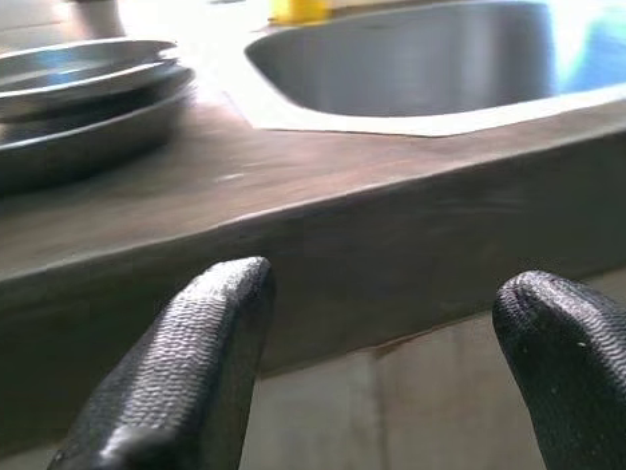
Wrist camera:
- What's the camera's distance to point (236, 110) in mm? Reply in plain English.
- Looks like 350mm.
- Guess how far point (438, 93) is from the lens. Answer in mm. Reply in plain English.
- About 735mm.
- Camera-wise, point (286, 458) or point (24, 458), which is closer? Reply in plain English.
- Point (24, 458), I think.
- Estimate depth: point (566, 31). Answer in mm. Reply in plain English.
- Around 648mm.
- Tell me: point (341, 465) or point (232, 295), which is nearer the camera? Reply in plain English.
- Point (232, 295) is closer.
